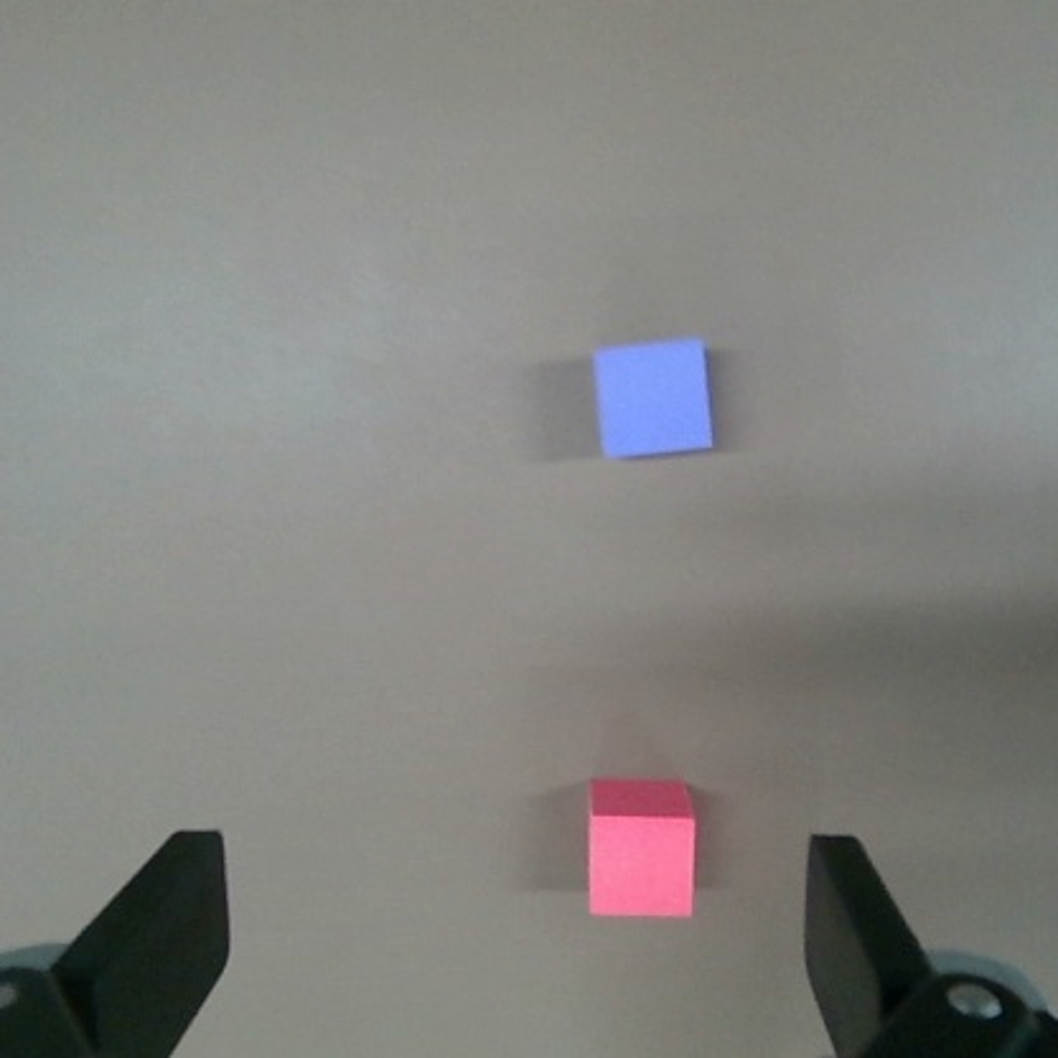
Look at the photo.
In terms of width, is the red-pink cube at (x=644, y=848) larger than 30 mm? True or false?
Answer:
true
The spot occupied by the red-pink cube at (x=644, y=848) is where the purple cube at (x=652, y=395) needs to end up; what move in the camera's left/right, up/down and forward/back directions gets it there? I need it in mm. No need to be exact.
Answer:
left by 2 mm; down by 264 mm; forward by 31 mm
